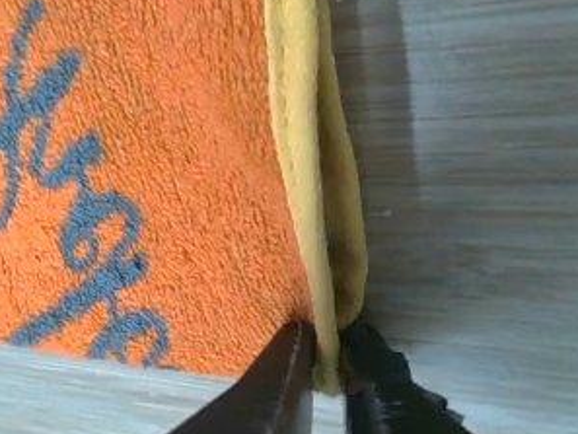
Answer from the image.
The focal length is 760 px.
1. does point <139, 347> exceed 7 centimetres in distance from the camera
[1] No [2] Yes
2
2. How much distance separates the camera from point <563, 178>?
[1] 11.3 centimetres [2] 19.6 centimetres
1
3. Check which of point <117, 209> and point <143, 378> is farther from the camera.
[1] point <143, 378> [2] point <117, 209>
1
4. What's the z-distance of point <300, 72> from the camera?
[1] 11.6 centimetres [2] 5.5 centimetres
1
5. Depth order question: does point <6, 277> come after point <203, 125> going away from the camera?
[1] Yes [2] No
1
